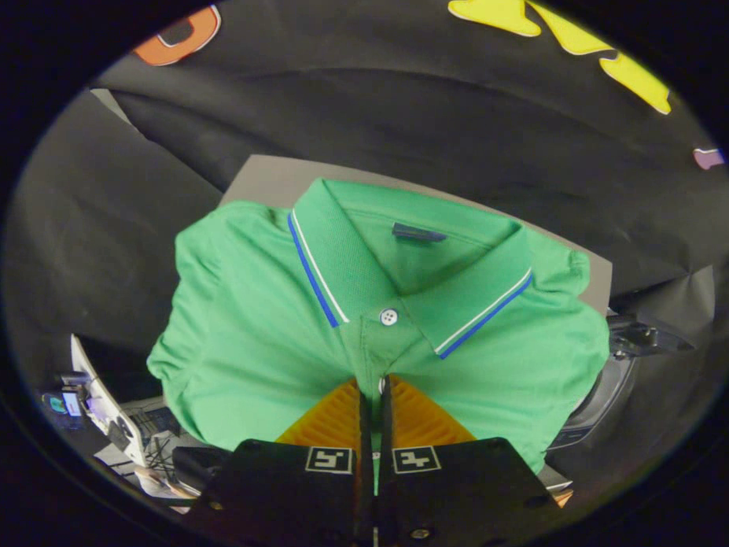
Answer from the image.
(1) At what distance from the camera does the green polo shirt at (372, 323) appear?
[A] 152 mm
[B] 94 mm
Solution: A
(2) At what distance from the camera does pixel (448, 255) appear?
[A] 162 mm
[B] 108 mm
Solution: A
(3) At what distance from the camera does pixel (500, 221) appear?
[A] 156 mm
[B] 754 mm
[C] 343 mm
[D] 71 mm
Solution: A
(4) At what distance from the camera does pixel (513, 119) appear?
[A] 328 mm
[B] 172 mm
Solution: A
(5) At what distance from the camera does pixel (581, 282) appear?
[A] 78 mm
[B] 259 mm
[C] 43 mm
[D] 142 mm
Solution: D
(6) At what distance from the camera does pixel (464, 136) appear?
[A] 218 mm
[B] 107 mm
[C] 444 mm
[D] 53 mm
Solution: C
